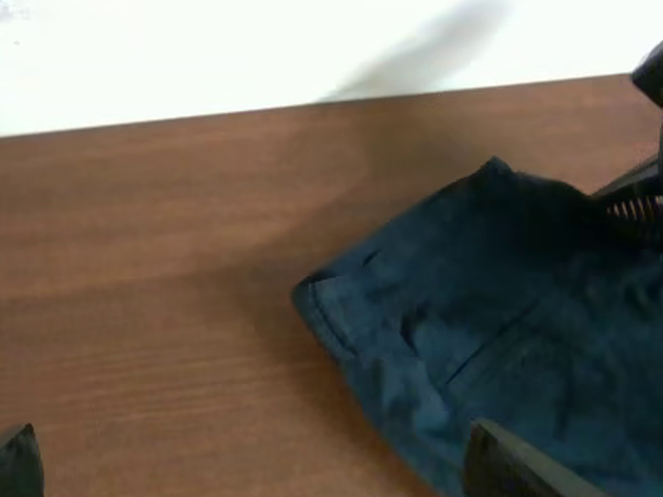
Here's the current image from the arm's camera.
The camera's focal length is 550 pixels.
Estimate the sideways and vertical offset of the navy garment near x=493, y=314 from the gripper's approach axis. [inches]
6.5 inches right, then 5.2 inches down
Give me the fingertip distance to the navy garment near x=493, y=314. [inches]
approx. 13.1 inches
